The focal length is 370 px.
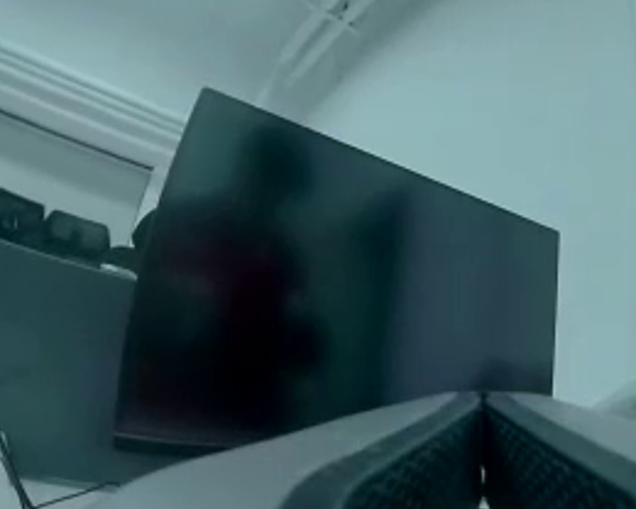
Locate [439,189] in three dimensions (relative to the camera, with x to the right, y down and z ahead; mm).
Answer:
(164, -90, 492)

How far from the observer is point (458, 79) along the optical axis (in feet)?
4.528

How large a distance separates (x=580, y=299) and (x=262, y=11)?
3.350 m

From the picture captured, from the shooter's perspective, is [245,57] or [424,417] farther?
[245,57]

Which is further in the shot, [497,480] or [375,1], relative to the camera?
[375,1]

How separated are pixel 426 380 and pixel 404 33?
2251mm

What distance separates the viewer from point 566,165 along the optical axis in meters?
0.809

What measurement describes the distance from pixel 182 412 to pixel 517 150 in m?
1.073

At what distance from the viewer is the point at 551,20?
939 mm

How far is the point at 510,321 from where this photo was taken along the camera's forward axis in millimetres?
516

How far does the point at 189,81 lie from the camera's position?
3272 mm

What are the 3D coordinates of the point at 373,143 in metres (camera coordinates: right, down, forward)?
(0.278, -0.609, 1.976)

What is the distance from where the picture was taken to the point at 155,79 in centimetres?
316.3

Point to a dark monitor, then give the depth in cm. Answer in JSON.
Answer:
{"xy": [336, 292], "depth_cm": 43.3}

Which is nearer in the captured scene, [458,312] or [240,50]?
[458,312]

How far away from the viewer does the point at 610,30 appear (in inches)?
28.00

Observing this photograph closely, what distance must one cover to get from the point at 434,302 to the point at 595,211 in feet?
1.890

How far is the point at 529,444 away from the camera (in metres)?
0.076
